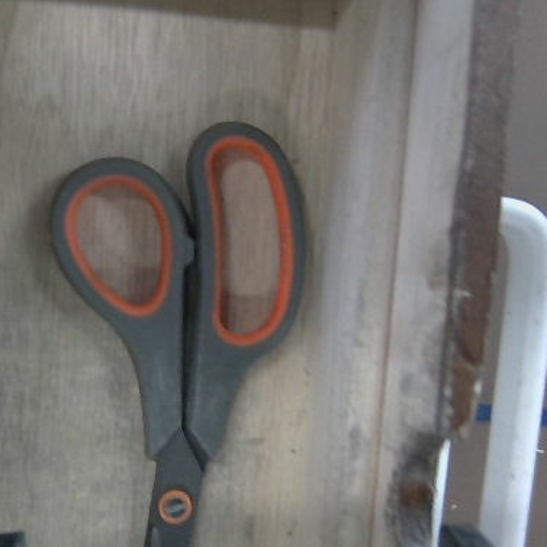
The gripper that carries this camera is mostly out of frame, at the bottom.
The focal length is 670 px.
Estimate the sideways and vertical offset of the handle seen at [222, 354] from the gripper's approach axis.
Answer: right by 0.1 cm, then up by 3.7 cm
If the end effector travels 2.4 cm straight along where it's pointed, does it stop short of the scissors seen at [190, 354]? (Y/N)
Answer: Y
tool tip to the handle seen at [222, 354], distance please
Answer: 6.0 cm
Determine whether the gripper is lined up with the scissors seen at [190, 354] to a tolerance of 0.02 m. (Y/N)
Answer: N
